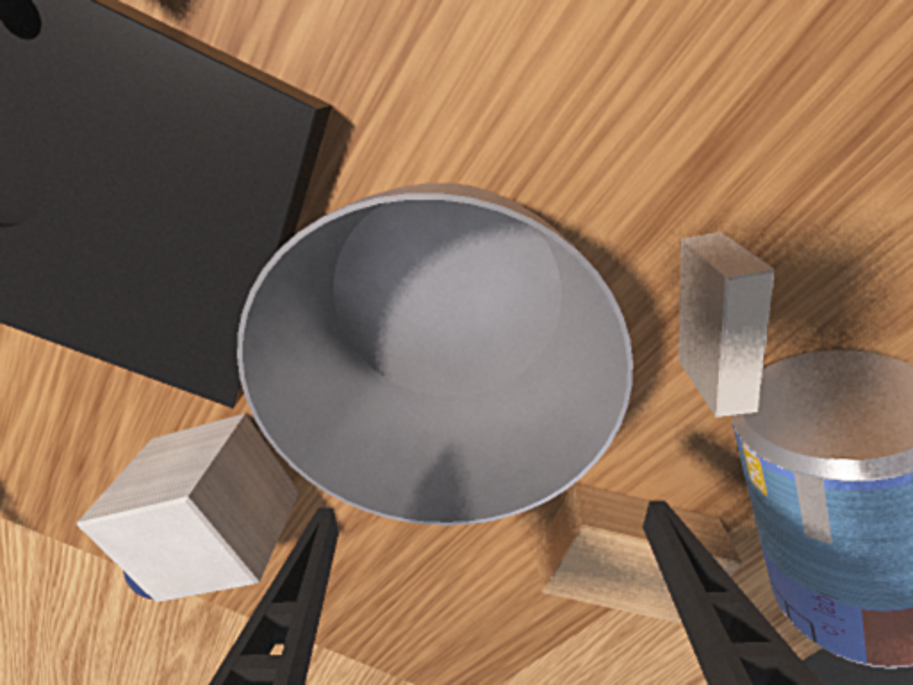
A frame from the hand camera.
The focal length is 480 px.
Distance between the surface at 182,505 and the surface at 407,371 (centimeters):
10.1 cm
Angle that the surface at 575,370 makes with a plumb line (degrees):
10 deg
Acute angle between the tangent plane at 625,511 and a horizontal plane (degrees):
90 deg
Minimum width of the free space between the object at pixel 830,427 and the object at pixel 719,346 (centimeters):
1.0 cm
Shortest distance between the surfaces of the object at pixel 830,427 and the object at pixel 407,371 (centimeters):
6.4 cm
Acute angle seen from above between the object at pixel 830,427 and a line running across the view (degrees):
65 deg
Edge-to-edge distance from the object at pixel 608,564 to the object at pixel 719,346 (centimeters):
8.0 cm
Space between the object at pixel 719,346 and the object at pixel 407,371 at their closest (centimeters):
3.7 cm
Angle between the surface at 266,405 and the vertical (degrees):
5 deg
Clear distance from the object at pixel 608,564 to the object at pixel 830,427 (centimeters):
1.0 cm
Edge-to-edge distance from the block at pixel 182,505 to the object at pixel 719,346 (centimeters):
19.6 cm
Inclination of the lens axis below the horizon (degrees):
60 deg
